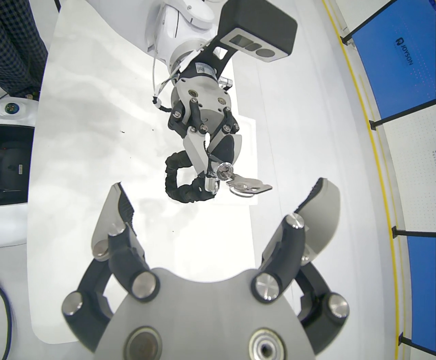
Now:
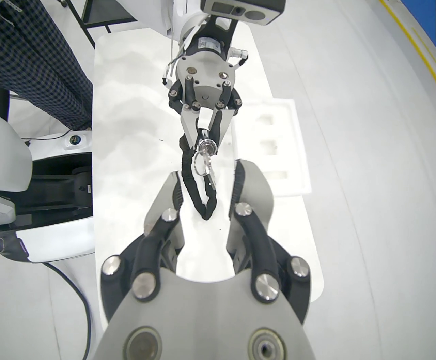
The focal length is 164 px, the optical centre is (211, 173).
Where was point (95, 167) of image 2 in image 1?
[36, 149]
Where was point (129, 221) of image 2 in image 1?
[73, 216]
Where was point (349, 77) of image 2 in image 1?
[301, 106]
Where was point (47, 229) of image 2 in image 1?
out of view
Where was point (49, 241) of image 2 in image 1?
out of view
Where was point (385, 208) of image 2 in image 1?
hidden
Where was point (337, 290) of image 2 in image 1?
hidden
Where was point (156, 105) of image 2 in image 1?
[122, 94]
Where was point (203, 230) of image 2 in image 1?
[156, 231]
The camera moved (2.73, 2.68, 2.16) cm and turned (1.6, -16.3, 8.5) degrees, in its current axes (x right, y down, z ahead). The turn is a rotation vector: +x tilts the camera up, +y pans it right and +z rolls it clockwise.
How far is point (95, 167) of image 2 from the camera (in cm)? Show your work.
Match in image 1: (36, 149)
Lens distortion: too large to triangulate
Depth by eye ≈ 46.7 cm
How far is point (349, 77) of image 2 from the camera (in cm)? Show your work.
Match in image 1: (301, 106)
Lens distortion: too large to triangulate
Depth by eye ≈ 138.1 cm
